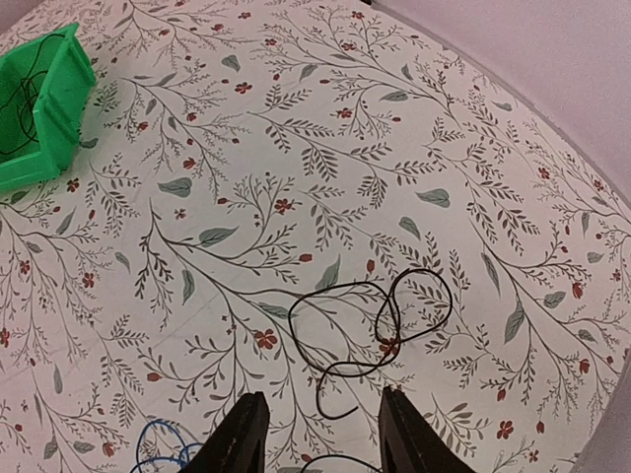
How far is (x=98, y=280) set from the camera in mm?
242

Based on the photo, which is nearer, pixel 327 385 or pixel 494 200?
pixel 327 385

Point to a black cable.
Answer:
(370, 325)

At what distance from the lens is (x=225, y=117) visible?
302 mm

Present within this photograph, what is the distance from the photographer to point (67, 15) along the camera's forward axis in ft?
1.273

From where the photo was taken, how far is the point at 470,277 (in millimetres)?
257

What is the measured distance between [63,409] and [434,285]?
0.329m

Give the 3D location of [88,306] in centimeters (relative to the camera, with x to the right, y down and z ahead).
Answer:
(-19.3, 6.1, 23.4)

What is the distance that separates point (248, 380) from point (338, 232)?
13.3 cm

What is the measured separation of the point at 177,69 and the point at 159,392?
1.074ft

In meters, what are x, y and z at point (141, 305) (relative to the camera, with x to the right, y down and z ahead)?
(-0.139, 0.057, 0.237)

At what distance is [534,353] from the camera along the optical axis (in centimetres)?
23.4

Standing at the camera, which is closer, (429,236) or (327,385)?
(327,385)

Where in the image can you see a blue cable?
(163, 443)

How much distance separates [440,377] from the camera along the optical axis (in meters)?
0.228

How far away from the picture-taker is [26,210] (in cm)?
26.1

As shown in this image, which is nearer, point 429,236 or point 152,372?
point 152,372

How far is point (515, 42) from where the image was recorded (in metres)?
0.310

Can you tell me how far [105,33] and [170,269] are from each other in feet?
1.270

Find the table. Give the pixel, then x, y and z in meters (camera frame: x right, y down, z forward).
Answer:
(296, 118), at (-0.020, -0.108, 0.303)
